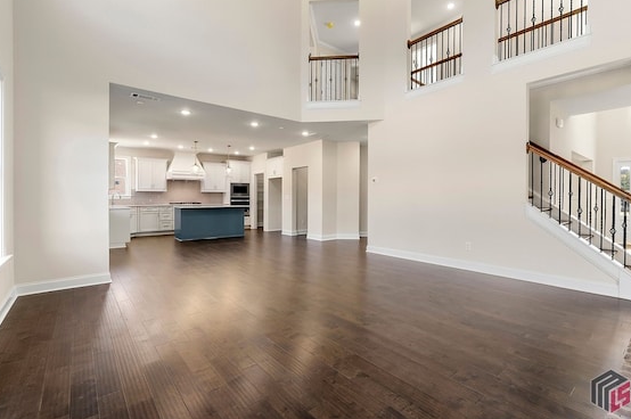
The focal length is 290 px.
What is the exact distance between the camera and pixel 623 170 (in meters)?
6.74

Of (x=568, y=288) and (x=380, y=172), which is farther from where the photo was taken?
(x=380, y=172)

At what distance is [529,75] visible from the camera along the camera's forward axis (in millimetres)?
3793

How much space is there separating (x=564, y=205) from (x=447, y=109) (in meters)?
2.79

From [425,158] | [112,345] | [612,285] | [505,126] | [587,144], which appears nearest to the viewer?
[112,345]

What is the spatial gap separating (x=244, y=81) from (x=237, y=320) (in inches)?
158

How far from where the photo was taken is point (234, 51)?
4811mm

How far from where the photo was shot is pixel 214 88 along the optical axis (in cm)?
466

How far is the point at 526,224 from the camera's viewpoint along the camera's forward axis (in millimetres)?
3877

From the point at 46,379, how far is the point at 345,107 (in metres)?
5.54

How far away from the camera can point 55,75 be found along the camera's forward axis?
3.42 meters

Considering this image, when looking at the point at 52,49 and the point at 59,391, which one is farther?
the point at 52,49

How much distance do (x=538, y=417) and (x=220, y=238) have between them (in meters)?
7.80

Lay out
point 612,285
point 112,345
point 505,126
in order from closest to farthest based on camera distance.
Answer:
point 112,345
point 612,285
point 505,126

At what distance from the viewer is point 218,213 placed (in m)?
8.25

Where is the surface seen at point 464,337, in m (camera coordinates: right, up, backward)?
(1.17, -1.00, -2.30)

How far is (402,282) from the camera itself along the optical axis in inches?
150

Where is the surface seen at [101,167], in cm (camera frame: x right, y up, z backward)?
(-272, 54, -371)

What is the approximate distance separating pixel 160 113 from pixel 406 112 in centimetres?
457

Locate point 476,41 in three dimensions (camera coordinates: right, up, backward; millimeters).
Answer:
(2474, 2583, -4298)

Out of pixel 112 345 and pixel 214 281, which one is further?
pixel 214 281

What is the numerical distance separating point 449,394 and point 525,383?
19.8 inches

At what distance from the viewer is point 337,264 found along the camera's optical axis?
488cm
